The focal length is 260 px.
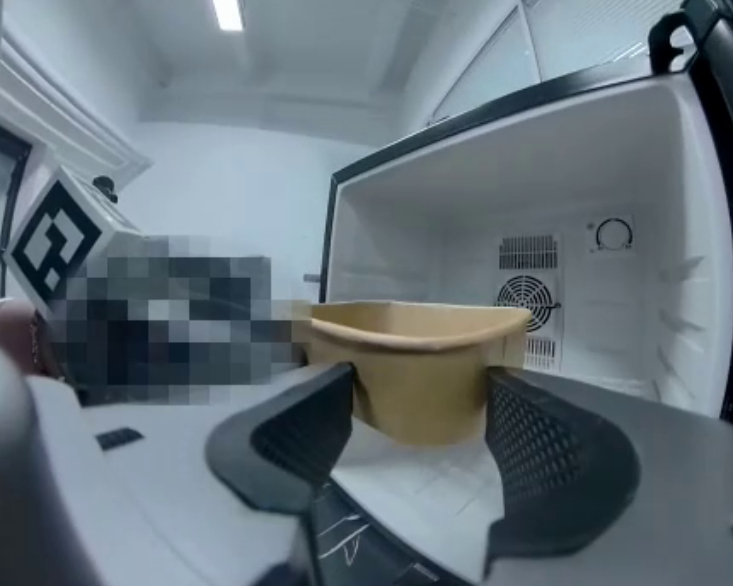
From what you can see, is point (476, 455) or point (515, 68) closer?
point (476, 455)

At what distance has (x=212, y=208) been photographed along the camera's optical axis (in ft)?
8.001

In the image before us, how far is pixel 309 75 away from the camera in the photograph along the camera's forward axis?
246.0cm

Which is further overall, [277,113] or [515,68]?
[277,113]

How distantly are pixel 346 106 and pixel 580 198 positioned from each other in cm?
313.8

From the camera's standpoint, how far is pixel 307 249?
257.2 cm

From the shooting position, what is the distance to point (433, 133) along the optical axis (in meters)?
0.203

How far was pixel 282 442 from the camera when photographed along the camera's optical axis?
6.8cm

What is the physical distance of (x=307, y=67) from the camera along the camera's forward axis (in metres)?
2.377

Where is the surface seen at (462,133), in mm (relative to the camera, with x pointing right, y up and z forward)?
(77, 133, 178)

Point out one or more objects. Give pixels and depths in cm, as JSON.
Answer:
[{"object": "container", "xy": [413, 365], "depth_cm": 9.2}]

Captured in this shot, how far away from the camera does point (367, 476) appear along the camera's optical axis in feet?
1.136

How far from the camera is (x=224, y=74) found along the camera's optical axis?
233.2 centimetres

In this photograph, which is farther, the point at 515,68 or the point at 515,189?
the point at 515,68

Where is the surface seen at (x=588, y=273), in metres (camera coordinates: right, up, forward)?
(0.278, 0.015, 0.249)

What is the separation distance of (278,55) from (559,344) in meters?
3.568

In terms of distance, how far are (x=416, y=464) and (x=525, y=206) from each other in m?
0.416

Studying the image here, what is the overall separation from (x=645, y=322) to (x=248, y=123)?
336.7 cm
